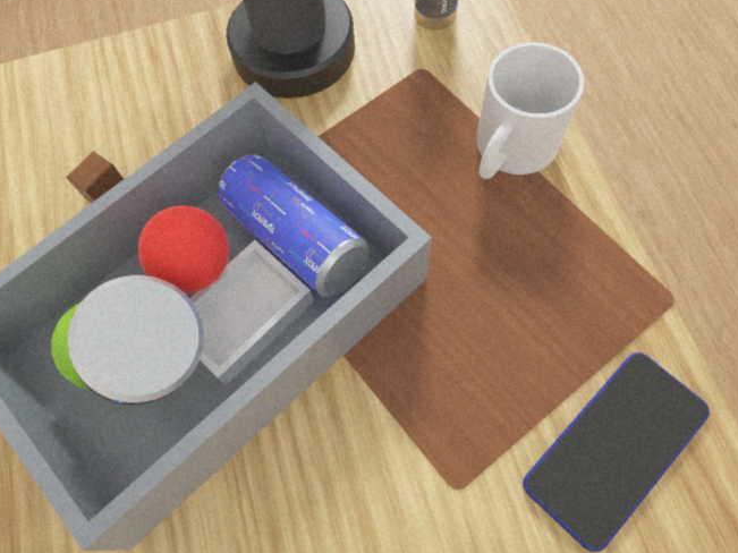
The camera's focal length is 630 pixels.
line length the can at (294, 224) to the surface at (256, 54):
20.5 cm
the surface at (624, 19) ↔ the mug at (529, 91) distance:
106.2 cm
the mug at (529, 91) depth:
55.9 cm
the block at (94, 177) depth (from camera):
52.7 cm
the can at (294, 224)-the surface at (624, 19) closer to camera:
the can at (294, 224)
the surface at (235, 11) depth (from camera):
59.9 cm
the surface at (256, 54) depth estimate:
57.7 cm
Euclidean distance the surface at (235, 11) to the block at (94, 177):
21.1 cm
